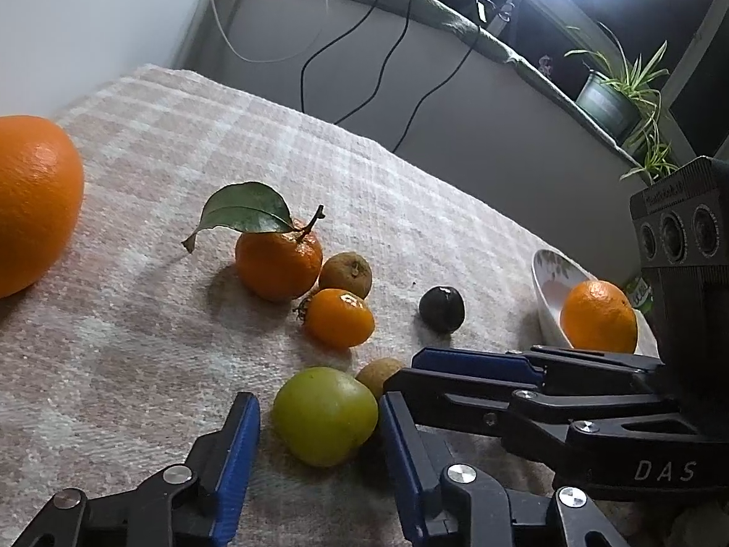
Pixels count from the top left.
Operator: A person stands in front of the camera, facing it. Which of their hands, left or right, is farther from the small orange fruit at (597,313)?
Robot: Right.
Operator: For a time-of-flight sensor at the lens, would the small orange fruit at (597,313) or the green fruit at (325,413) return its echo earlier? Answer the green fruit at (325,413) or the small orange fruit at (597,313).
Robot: The green fruit.
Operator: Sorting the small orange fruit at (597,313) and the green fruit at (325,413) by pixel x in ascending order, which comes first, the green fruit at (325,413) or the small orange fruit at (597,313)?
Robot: The green fruit.
